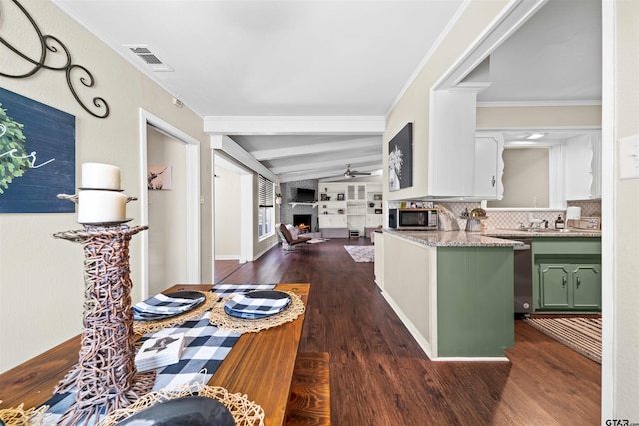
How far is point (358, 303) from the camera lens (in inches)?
120

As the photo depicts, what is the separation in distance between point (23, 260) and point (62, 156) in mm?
595

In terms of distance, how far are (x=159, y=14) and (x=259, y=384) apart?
7.06 feet

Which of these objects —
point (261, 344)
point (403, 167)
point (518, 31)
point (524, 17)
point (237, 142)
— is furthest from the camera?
point (237, 142)

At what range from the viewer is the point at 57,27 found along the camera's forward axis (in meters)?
1.47

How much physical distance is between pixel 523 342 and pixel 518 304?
0.55 m

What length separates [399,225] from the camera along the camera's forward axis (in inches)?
116

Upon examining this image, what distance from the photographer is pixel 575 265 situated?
2584mm

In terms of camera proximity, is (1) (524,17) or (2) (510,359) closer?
(1) (524,17)

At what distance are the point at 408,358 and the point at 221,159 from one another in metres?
3.87

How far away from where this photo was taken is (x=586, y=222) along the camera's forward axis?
9.85ft

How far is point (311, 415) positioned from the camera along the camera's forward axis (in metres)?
0.87

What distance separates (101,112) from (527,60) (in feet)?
11.1

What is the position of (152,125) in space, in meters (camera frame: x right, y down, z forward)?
(-1.60, -0.84, 2.38)

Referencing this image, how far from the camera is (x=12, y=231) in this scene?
123 cm

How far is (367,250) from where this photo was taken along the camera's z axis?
6746 millimetres

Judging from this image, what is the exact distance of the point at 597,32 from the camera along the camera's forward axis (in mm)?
1765

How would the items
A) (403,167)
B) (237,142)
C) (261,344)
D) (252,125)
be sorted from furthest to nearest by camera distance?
(237,142), (252,125), (403,167), (261,344)

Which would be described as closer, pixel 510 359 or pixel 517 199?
pixel 510 359

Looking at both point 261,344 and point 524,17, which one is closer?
point 261,344

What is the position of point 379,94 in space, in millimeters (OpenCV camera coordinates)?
(660, -1299, 2723)

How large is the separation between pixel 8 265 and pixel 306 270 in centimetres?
385

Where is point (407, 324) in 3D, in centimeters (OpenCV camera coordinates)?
(86, 109, 242)
